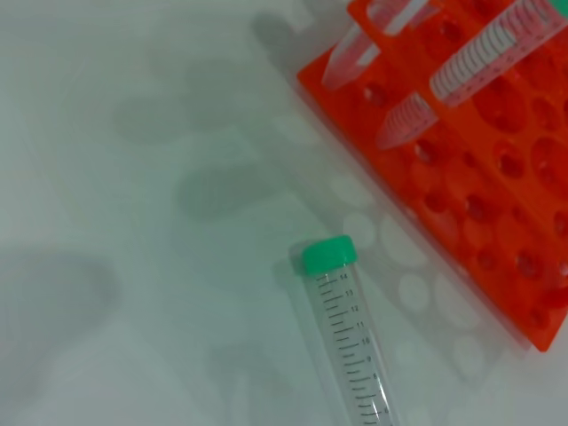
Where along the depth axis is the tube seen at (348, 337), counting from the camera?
0.217 metres

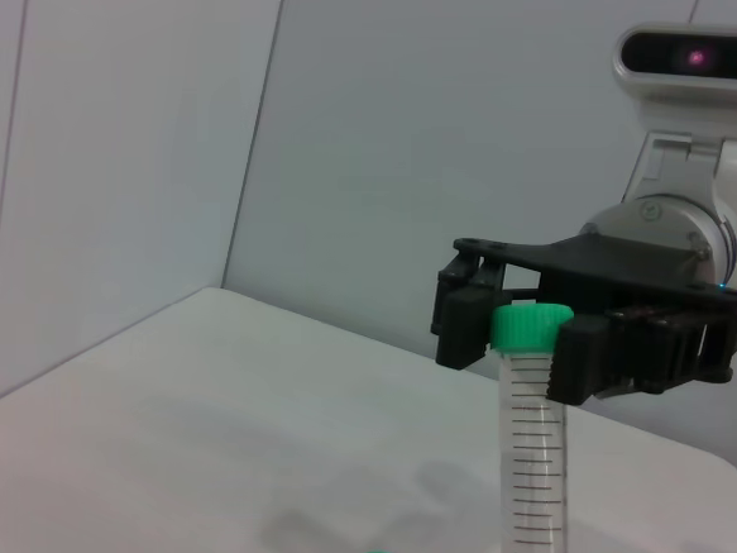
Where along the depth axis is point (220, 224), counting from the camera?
0.850 metres

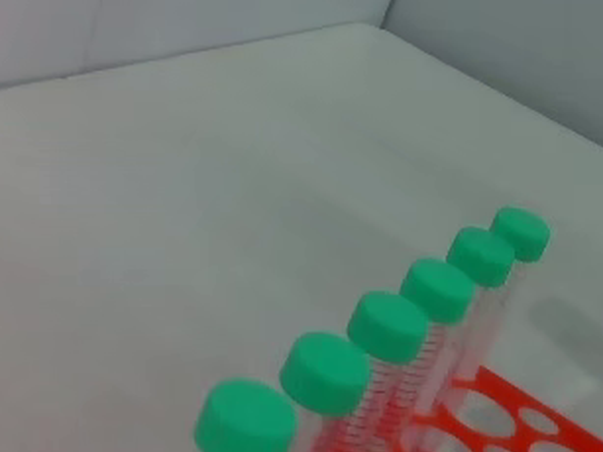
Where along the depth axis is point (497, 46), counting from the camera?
0.996 metres

